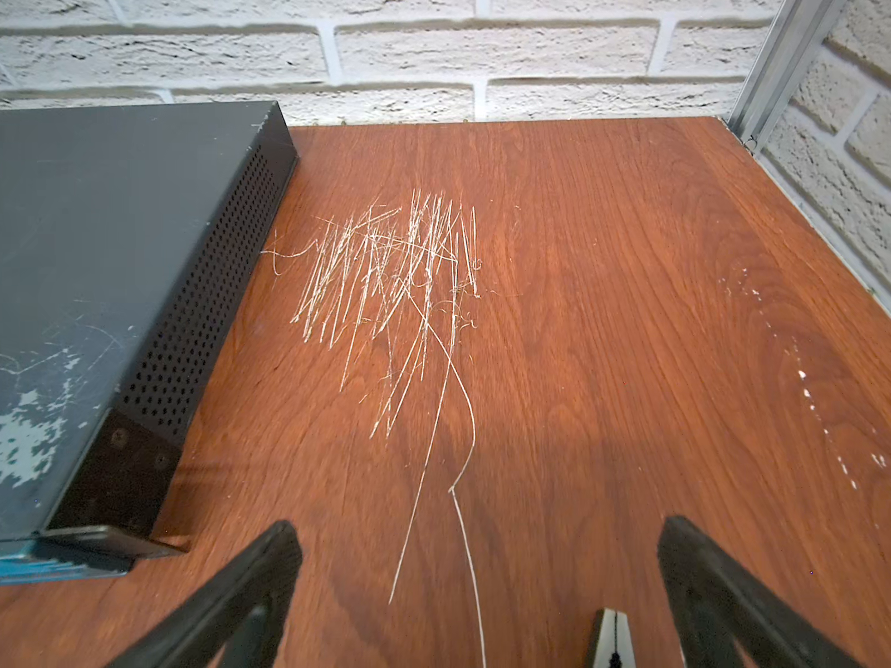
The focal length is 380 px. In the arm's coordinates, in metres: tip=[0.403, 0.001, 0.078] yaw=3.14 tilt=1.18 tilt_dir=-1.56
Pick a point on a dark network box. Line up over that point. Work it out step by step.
Dark network box: pixel (124, 202)
Going straight down, the gripper lands at: (488, 588)
Gap right in the picture ~ -0.210 m
Gap up in the picture ~ 0.170 m
Picture right, in the arm's axes = (cos(yaw), sin(yaw)) = (cos(3.14), sin(3.14)) = (-1.000, 0.002)
Picture up, in the arm's axes = (-sin(yaw), cos(yaw)) = (-0.002, -1.000)
Move = gap right * picture right + gap up * picture up = -0.210 * (-1.000, 0.002) + 0.170 * (-0.002, -1.000) = (0.210, -0.170) m
Goal = tip + move = (0.403, 0.001) + (0.210, -0.170) = (0.613, -0.169) m
Length of the move = sqrt(0.210**2 + (-0.170)**2) = 0.270 m
Lined up before moving (within 0.02 m)? 0.270 >= 0.02, so no
